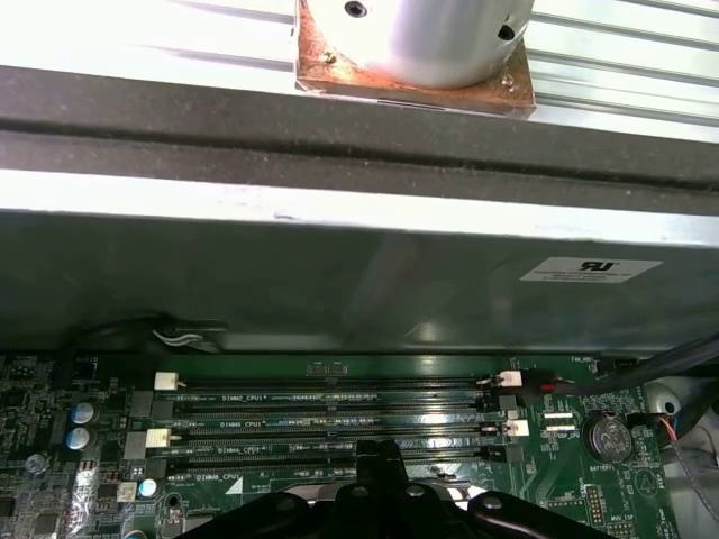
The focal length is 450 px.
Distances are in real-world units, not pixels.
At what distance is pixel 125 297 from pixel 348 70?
0.674 ft

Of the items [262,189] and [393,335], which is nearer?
[262,189]

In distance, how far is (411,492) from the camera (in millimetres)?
107

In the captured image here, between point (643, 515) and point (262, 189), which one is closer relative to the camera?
point (262, 189)

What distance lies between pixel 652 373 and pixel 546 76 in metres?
0.241

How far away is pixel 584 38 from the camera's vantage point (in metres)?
0.337

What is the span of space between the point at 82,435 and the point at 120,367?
2.8 centimetres

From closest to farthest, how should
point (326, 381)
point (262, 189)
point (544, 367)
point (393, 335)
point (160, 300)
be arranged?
point (262, 189), point (160, 300), point (393, 335), point (326, 381), point (544, 367)

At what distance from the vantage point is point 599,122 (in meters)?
0.309

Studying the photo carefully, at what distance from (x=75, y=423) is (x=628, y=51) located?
0.430 m

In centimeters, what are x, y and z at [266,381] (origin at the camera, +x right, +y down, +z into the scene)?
(-4.0, 4.5, 19.0)

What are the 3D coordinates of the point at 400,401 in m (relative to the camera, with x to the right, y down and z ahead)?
(0.018, 0.056, 0.197)

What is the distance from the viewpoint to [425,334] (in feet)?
0.568

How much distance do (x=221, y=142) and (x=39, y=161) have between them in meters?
0.021

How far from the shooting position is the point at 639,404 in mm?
221

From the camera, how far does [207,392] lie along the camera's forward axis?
0.183 meters

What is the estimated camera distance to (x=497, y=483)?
0.637 ft

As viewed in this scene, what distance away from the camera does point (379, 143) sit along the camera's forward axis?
0.059 metres

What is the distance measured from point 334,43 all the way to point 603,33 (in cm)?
22.3

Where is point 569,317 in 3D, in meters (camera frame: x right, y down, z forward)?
(0.073, 0.015, 0.155)

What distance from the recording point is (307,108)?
0.191 feet

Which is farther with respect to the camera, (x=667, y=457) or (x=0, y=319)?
(x=667, y=457)

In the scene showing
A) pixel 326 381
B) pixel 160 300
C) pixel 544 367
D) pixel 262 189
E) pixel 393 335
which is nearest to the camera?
pixel 262 189
